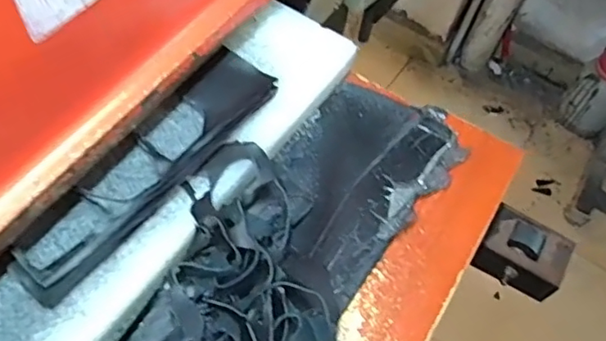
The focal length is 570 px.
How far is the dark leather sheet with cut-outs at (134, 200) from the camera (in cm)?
52.7
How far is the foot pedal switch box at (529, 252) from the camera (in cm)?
61.1
